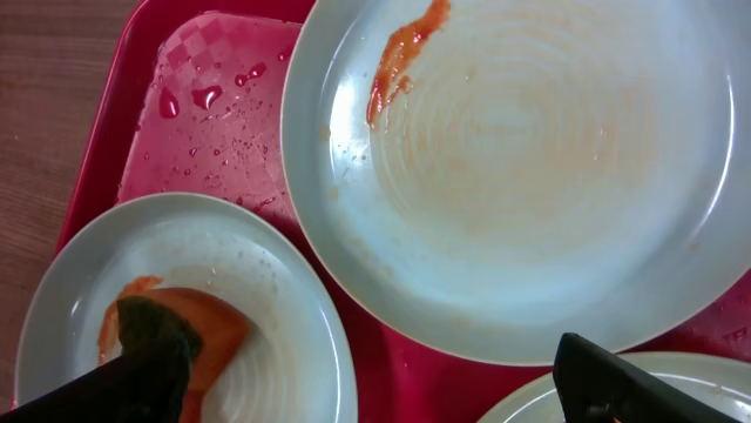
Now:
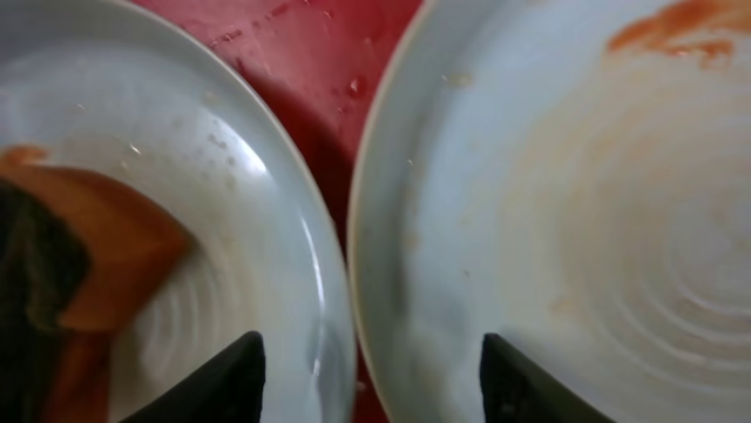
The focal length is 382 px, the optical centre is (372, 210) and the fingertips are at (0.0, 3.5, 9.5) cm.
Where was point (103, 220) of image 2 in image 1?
[205, 318]
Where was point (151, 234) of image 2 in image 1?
[231, 324]
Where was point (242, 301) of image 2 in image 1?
[286, 363]
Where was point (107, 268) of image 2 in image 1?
[210, 348]
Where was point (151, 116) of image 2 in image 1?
[225, 251]
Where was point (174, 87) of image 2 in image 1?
[235, 233]
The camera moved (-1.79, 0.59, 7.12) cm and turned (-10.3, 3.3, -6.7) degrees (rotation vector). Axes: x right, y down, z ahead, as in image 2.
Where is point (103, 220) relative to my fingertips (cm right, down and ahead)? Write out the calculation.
Match in image 1: (205, 318)
Lens distortion: small
With the camera's turn undone = (205, 318) rotated by (10.3, -3.3, 6.7) degrees = (176, 228)
Parallax in x = 176 - 103 = 73 px
Pixels from centre = 176 - 372 = -196 px
Depth = (focal length * move right - pixels from centre * move ahead) / parallax = (382 * (-1.79) - (-196) * 7.12) / 73 = (-683.78 - (-1395.52)) / 73 = 711.74 / 73 = 9.7 cm
Right of the camera = (x - centre x) * depth / focal length = (103 - 372) * 9.7 / 382 = -6.8 cm
Down from the camera = (y - centre y) * depth / focal length = (220 - 210) * 9.7 / 382 = 0.3 cm
Offset = (right, down, depth) - fingertips = (-6.8, 0.3, 9.7) - (0.0, 3.5, 9.5) = (-6.8, -3.2, 0.2) cm
If I closed now, would that point be between the fingertips? no
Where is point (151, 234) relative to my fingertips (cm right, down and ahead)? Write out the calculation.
Match in image 1: (231, 324)
Lens distortion: small
With the camera's turn undone = (231, 324) rotated by (10.3, -3.3, 6.7) degrees = (202, 236)
Parallax in x = 202 - 151 = 51 px
Pixels from centre = 202 - 372 = -170 px
Depth = (focal length * move right - pixels from centre * move ahead) / parallax = (382 * (-1.79) - (-170) * 7.12) / 51 = (-683.78 - (-1210.4)) / 51 = 526.62 / 51 = 10.3 cm
Right of the camera = (x - centre x) * depth / focal length = (151 - 372) * 10.3 / 382 = -6.0 cm
Down from the camera = (y - centre y) * depth / focal length = (234 - 210) * 10.3 / 382 = 0.6 cm
Offset = (right, down, depth) - fingertips = (-6.0, 0.6, 10.3) - (0.0, 3.5, 9.5) = (-6.0, -2.9, 0.8) cm
If I closed now, would that point be between the fingertips? no
